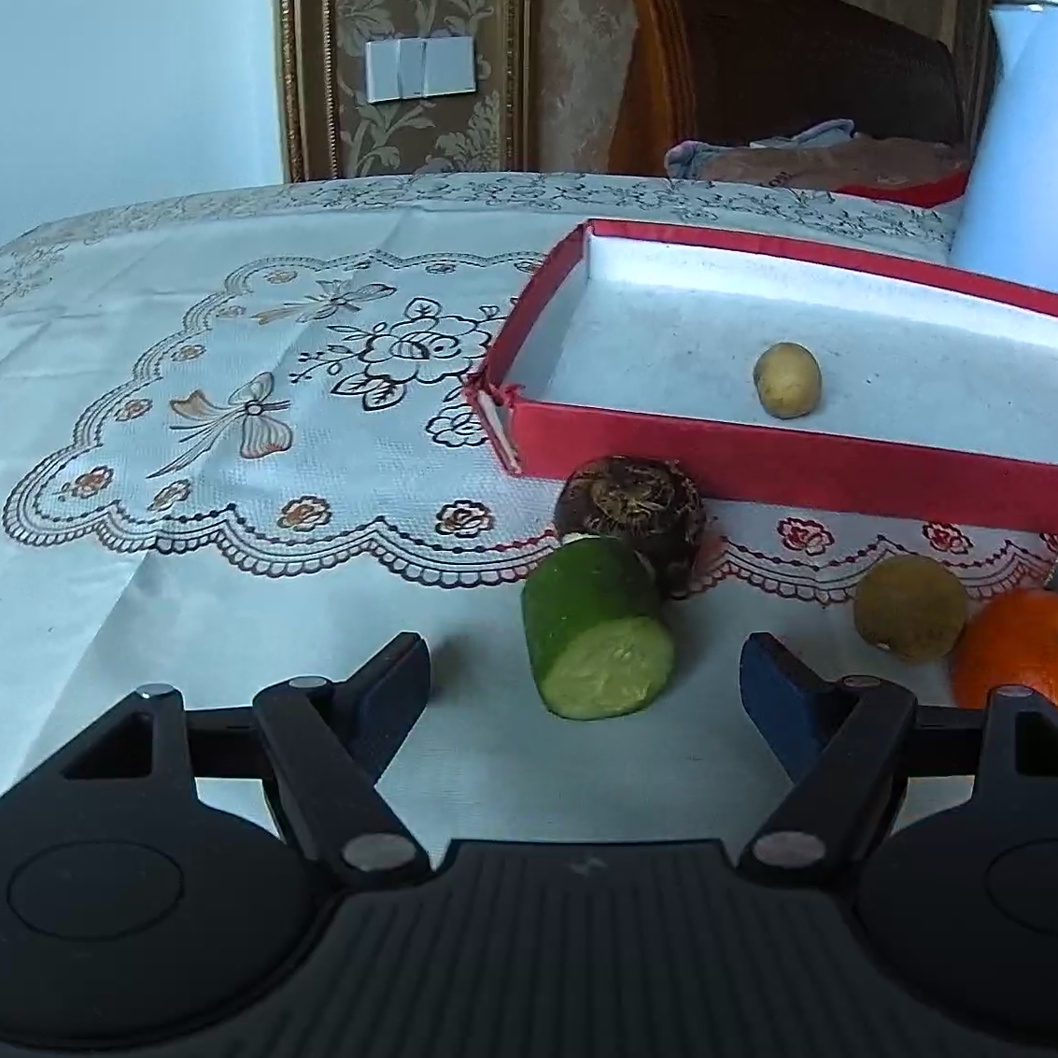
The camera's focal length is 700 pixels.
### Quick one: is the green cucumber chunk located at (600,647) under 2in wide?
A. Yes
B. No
A

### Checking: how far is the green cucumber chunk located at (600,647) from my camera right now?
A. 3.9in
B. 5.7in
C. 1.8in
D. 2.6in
B

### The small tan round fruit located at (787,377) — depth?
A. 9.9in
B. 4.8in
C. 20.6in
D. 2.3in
A

